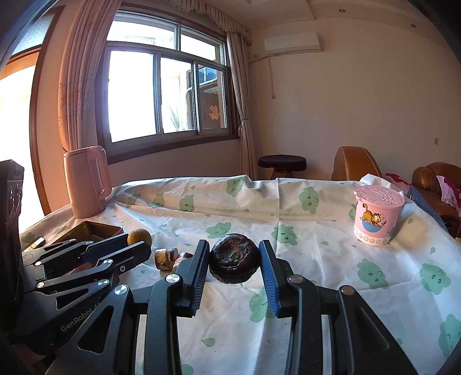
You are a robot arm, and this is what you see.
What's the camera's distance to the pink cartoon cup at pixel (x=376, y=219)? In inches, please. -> 8.4 in
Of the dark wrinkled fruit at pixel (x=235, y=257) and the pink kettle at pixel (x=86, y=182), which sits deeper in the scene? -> the pink kettle
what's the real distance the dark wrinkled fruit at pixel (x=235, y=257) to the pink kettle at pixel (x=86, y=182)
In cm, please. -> 54.5 cm
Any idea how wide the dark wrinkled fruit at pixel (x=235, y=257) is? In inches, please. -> 1.3 in
